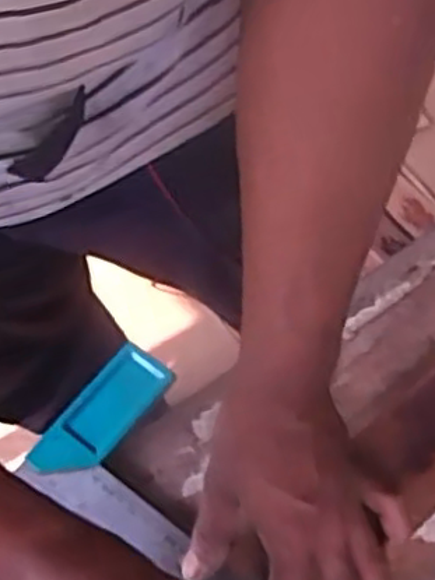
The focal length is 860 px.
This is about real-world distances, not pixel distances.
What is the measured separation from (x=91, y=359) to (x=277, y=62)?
0.607m

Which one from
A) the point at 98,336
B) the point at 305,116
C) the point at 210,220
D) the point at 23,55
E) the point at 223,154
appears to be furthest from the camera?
the point at 98,336

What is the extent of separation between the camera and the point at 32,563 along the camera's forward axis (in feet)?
1.261

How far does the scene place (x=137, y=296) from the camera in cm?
129.5

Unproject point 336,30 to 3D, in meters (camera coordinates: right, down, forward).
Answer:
(0.047, -0.102, 0.335)

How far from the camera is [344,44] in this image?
33.7 cm

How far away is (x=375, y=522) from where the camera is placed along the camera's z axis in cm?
48.5

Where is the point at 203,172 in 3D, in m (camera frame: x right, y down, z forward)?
(-0.009, -0.081, 0.595)

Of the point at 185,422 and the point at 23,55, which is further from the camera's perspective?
the point at 185,422

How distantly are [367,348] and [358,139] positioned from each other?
242 mm

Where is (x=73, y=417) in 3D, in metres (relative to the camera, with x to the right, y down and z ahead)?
(-0.090, 0.079, 0.539)

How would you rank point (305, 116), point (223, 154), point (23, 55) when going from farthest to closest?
point (223, 154), point (305, 116), point (23, 55)

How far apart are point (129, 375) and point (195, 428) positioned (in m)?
0.054

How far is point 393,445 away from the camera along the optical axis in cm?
52.9

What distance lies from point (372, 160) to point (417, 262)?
251 mm

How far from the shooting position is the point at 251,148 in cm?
38.8

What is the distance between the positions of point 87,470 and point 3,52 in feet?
0.960

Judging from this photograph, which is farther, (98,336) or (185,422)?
(98,336)

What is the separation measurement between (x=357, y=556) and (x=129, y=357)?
0.619 feet

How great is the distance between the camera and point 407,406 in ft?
1.797

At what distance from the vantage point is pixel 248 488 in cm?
46.0

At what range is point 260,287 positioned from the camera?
0.423 m

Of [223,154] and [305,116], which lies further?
[223,154]
